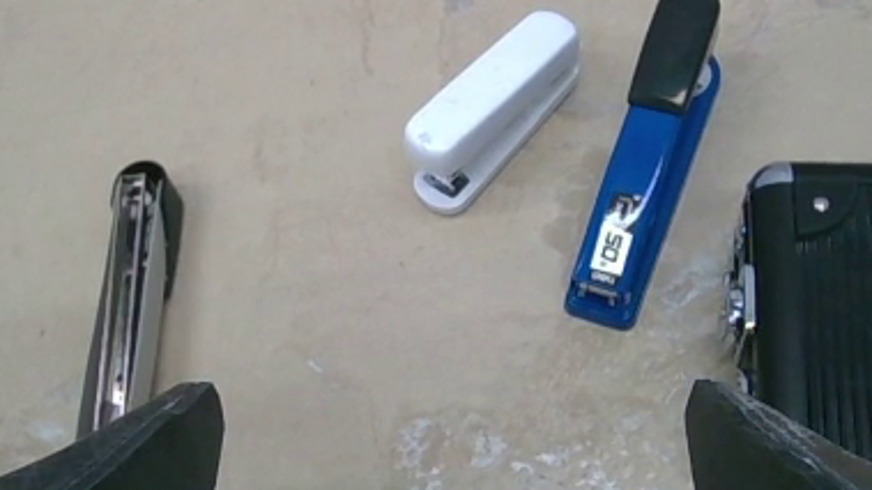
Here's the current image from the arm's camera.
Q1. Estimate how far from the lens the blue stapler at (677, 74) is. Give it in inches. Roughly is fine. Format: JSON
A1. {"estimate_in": 15}

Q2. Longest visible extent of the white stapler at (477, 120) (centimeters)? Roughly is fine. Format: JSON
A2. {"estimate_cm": 11}

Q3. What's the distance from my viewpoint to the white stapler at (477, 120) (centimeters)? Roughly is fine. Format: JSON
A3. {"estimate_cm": 40}

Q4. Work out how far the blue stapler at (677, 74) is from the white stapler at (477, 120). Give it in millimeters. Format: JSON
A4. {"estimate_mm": 87}

